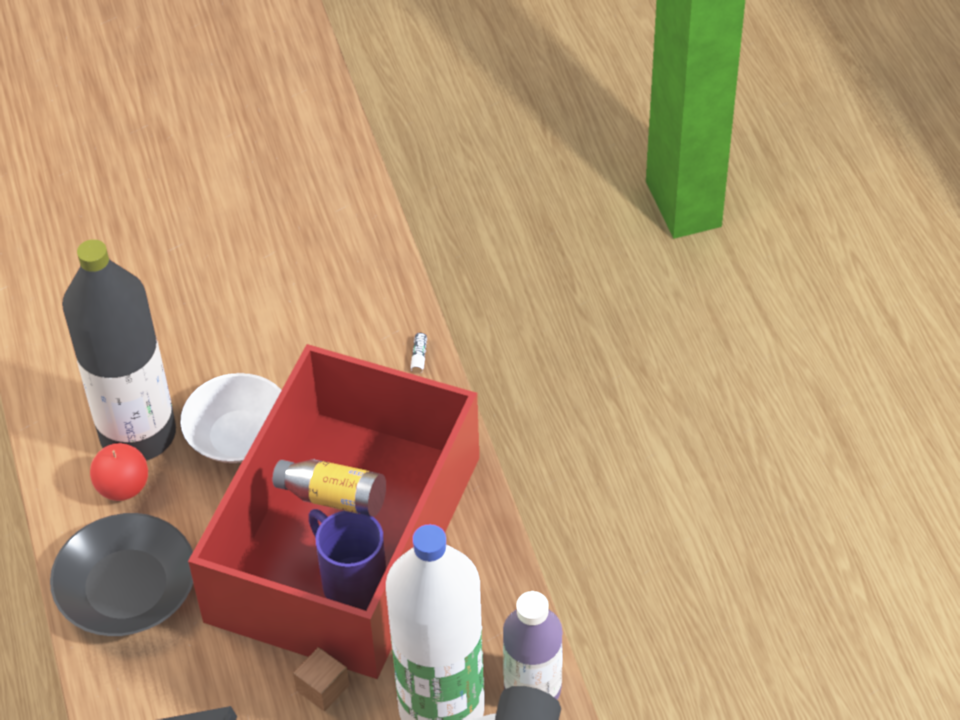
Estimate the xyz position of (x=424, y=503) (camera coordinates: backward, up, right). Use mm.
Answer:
(-2160, -148, -57)

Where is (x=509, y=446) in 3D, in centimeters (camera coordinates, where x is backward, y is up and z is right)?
(-328.7, -13.6, 4.6)

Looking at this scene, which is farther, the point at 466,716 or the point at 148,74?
the point at 148,74

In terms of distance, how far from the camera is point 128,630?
218.8 centimetres

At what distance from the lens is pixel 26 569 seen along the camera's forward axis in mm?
3164

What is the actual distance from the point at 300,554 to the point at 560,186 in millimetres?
1495

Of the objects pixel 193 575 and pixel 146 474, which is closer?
pixel 193 575

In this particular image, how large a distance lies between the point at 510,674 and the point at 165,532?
42.5 cm

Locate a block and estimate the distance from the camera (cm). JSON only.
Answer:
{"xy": [321, 679], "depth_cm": 212.7}

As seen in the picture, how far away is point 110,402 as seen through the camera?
2261 millimetres

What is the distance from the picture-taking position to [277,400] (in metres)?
2.247

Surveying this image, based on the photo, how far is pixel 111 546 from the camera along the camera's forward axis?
7.448 feet

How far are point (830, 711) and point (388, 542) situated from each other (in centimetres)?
98.2

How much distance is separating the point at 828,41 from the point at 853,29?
58 millimetres

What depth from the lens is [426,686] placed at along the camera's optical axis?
203.2 centimetres

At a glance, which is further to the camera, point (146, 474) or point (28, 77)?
point (28, 77)

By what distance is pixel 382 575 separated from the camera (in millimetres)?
2199

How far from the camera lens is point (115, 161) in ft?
8.654
